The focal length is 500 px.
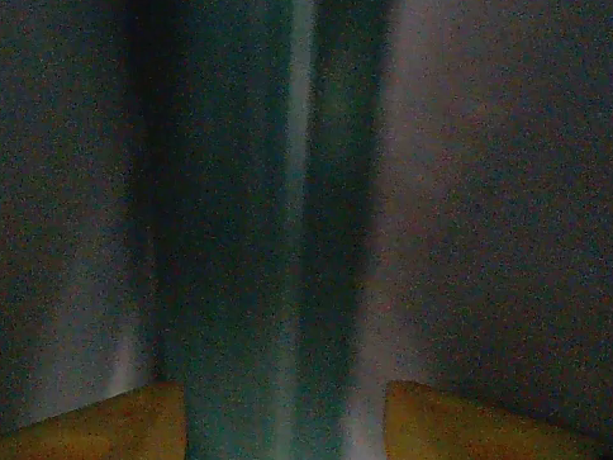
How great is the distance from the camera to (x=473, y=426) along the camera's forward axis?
0.074 meters

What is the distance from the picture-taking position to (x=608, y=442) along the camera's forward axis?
67 millimetres

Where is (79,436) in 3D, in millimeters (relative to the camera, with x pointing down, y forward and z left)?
(29, 70, 32)

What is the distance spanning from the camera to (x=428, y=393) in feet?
0.280

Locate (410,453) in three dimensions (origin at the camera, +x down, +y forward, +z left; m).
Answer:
(0.037, 0.083, -0.017)

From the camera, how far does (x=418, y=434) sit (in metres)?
0.077

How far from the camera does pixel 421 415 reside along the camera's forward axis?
0.079 m

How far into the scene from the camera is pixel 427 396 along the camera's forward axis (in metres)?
0.083

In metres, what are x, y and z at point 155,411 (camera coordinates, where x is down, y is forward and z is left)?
(0.028, 0.077, 0.024)

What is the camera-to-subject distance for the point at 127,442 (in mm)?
68

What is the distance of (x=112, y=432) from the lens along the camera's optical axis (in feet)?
0.231

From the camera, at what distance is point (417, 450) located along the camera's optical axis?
7.9 cm
